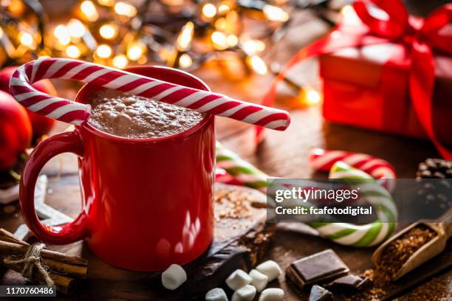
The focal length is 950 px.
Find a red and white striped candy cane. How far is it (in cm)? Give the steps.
Location: (129, 87)
Endpoints: (12, 78), (289, 116)
Size in pixels = sqrt((289 - 12)^2 + (116 - 78)^2) = 280 px
Real size ≈ 16.2 cm
Depth = focal length * real size / size in pixels = 950 * 16.2 / 280 = 55.0 cm
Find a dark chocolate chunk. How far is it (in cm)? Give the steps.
Location: (317, 268)
Endpoints: (286, 275), (344, 263)
Size in pixels = sqrt((344 - 286)^2 + (275 - 263)^2) = 59 px
Real size ≈ 3.7 cm
Depth = focal length * real size / size in pixels = 950 * 3.7 / 59 = 59.6 cm
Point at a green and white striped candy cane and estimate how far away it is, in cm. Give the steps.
Location: (327, 228)
Endpoints: (216, 157), (394, 225)
Size in pixels = sqrt((394 - 216)^2 + (225 - 157)^2) = 191 px
Real size ≈ 13.1 cm
Depth = focal length * real size / size in pixels = 950 * 13.1 / 191 = 65.2 cm
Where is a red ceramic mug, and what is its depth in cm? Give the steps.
Location: (134, 189)
Endpoints: (20, 201), (212, 180)
Size in pixels = sqrt((212 - 20)^2 + (201 - 180)^2) = 193 px
Real size ≈ 11.5 cm
Depth = focal length * real size / size in pixels = 950 * 11.5 / 193 = 56.6 cm
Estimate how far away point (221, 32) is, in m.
0.839
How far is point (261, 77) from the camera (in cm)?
83.8
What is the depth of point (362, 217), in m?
0.664
